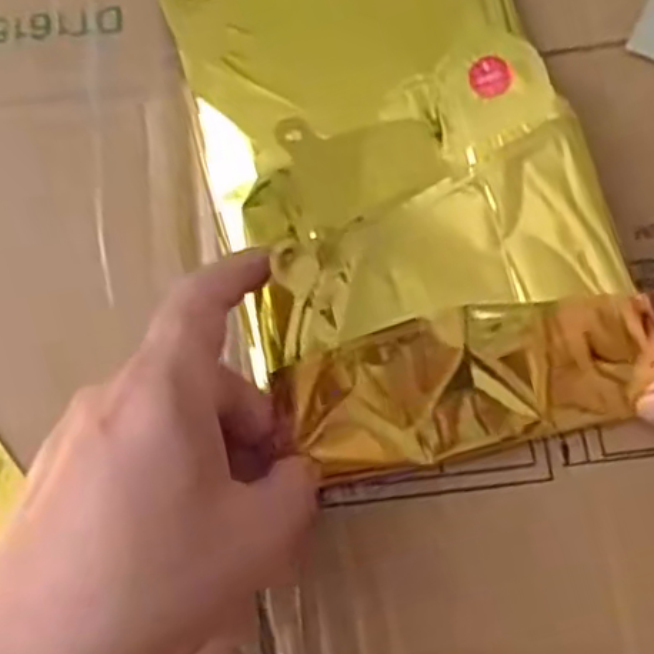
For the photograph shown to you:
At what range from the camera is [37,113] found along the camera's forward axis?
1.178ft

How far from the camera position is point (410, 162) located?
1.097ft

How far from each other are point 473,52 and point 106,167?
14.6cm

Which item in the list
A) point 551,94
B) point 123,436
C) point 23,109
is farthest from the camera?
point 23,109

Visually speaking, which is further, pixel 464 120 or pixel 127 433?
pixel 464 120

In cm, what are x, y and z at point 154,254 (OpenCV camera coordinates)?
(-6.5, -2.7, 33.9)

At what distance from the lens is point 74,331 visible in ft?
1.06

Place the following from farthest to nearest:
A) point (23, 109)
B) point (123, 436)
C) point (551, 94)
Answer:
point (23, 109) → point (551, 94) → point (123, 436)

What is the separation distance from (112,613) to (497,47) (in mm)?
238

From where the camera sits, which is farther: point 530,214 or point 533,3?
point 533,3

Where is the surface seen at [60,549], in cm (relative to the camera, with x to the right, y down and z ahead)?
(-6.6, 5.5, 21.9)

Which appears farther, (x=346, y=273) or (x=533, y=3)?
(x=533, y=3)

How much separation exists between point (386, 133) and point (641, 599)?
0.19 meters

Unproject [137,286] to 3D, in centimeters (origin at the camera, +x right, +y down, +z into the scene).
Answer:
(-7.1, -1.5, 33.4)

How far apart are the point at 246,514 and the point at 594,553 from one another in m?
0.12

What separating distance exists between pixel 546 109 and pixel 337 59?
0.281 ft

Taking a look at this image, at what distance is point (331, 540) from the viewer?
11.99 inches

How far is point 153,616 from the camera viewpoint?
22.5cm

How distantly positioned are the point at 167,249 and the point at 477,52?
0.449ft

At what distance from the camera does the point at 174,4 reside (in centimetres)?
36.8

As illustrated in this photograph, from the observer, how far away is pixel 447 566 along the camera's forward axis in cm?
30.1

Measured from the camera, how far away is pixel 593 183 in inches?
12.49

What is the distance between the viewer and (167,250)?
0.34m
